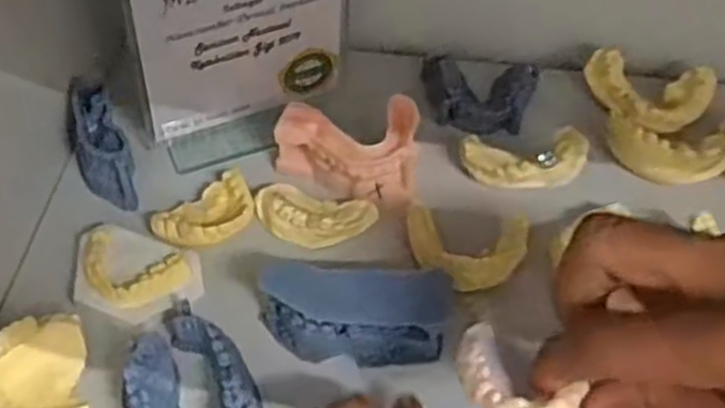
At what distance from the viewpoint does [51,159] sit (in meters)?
0.475

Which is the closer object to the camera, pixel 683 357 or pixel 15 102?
pixel 683 357

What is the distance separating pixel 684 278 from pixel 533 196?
241 millimetres

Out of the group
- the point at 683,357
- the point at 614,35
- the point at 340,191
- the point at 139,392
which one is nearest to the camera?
the point at 683,357

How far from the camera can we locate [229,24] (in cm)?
46.7

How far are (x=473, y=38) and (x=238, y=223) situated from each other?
0.495 meters

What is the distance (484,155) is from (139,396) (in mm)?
250

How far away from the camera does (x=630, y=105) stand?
21.62 inches

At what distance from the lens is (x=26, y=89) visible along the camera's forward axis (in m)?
0.437

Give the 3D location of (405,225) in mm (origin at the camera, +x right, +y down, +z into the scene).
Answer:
(22, 12, 495)

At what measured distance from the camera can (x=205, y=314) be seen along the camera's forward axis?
0.456m

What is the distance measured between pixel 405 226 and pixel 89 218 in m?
0.197

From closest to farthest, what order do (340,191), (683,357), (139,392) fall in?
(683,357)
(139,392)
(340,191)

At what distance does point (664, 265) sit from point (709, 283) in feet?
0.048

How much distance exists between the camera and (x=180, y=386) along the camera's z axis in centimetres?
42.7

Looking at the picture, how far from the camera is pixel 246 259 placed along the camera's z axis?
474mm

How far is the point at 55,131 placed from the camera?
47.7 centimetres

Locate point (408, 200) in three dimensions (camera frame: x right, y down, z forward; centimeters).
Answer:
(2.5, -0.3, 50.2)

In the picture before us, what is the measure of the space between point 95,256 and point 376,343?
15.9 cm

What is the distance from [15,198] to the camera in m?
0.444

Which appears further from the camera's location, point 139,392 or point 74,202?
point 74,202

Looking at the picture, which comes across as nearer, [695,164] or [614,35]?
[695,164]

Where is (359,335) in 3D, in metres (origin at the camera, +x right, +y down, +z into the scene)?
(-0.004, 0.066, 0.434)
